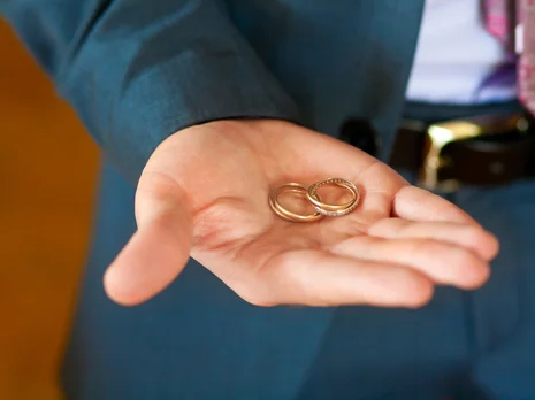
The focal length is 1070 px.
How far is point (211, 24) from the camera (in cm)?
49.5
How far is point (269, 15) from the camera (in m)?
0.525
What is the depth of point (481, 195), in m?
0.577
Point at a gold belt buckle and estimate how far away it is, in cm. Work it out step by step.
Position in the image: (460, 135)
Edge pixels: (420, 169), (520, 114)
Apparent size = sqrt((520 - 420)^2 + (169 - 114)^2) = 114 px
True size ≈ 5.8 cm
Distance = focal length * true size / apparent size = 1070 * 5.8 / 114 = 54.4 cm
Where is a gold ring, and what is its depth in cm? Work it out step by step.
Position in the image: (287, 212)
Edge pixels: (273, 190), (313, 221)
Apparent size = sqrt((313 - 273)^2 + (221 - 190)^2) = 51 px
True size ≈ 2.0 cm
Distance = focal length * true size / apparent size = 1070 * 2.0 / 51 = 42.0 cm
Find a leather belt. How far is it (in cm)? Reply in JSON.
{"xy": [528, 137], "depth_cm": 55.6}
